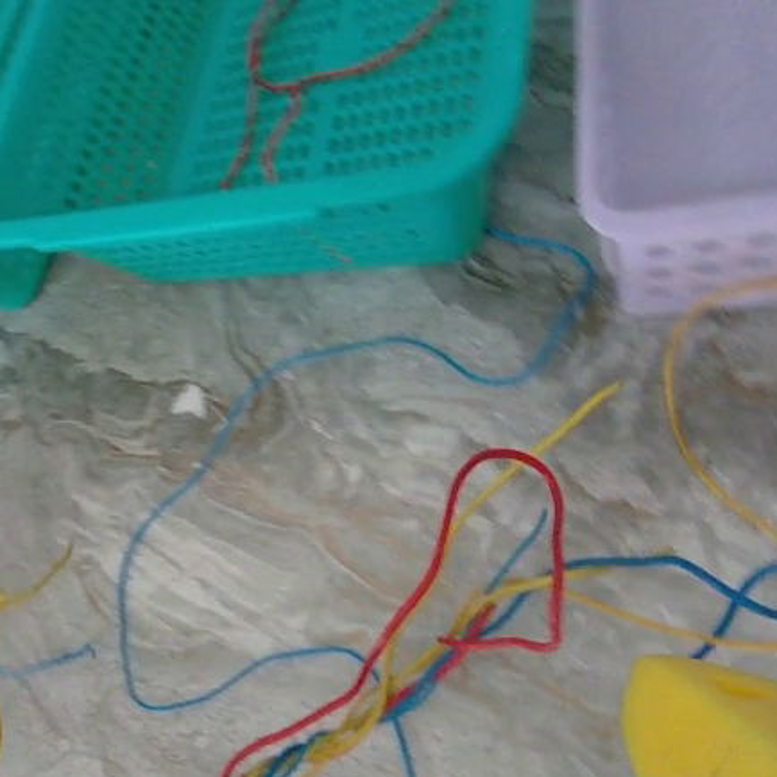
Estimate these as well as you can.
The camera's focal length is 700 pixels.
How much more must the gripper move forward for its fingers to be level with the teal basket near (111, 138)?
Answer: 36.1 centimetres.
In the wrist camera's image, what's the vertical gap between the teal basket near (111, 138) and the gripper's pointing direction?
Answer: 5.3 centimetres up.
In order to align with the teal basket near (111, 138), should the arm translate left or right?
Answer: Left.
